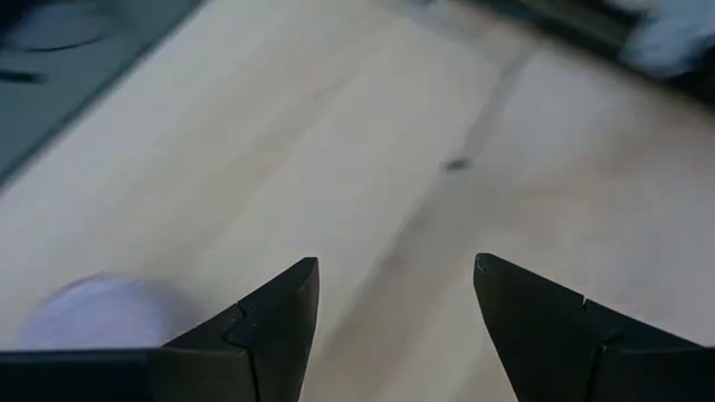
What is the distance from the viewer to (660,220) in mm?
331

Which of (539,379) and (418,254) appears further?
(418,254)

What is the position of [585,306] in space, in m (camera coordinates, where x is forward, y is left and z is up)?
(0.070, -0.044, -0.020)

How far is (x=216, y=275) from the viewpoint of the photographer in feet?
0.589

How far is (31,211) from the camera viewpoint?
0.193 m

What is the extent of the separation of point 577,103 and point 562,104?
0.015 m

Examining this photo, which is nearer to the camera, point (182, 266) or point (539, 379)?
point (539, 379)

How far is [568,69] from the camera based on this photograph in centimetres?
39.3

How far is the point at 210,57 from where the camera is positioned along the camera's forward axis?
22.7 centimetres

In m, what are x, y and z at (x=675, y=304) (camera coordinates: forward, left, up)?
(0.306, -0.270, -0.085)

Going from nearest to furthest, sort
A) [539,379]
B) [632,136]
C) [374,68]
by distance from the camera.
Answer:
[539,379] → [374,68] → [632,136]

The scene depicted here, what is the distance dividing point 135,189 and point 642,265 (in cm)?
39.8

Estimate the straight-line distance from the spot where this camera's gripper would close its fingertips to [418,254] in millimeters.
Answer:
224

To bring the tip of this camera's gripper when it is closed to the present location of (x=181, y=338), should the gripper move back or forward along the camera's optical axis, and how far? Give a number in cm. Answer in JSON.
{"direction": "back", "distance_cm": 4.8}

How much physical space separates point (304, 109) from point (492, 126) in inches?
9.20

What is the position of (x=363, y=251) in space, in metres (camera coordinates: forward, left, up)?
(0.182, -0.002, -0.024)

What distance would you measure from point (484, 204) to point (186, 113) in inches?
10.30

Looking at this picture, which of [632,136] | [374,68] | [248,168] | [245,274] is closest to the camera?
[245,274]

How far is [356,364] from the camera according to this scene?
11.73 inches

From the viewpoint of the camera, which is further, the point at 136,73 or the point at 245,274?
the point at 136,73

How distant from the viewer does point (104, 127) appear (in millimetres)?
210

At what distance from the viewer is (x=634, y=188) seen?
0.343 metres

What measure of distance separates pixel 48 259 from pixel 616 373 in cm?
23.7

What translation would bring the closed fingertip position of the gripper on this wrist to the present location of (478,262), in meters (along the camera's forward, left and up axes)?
(-0.006, -0.024, 0.002)

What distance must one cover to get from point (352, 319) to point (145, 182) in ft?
0.635

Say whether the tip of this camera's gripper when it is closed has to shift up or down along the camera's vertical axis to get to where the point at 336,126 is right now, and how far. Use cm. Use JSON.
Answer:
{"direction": "up", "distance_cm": 6.4}

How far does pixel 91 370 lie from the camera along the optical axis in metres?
0.035
